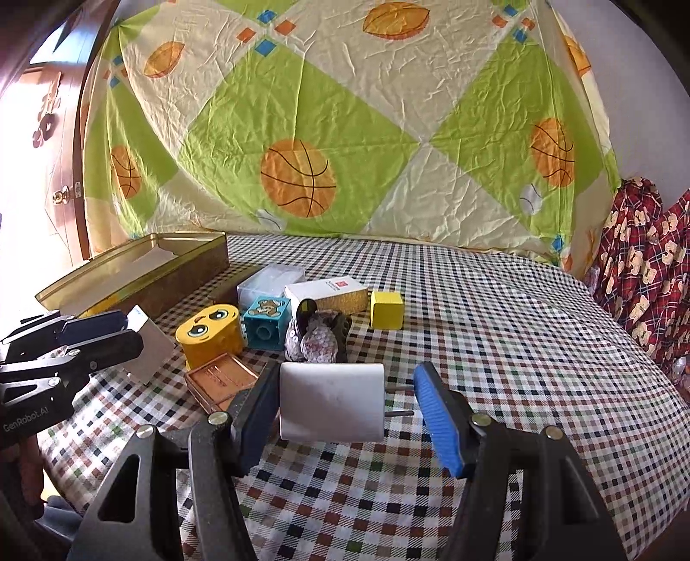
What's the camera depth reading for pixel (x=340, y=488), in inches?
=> Around 4.3 inches
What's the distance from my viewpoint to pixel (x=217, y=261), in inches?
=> Around 13.7 inches
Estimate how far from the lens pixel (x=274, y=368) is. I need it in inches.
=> Around 4.2 inches
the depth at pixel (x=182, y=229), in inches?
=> Around 21.7 inches
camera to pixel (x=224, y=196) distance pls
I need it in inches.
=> Around 19.9 inches
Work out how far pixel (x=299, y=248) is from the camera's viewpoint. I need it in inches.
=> Around 18.5 inches
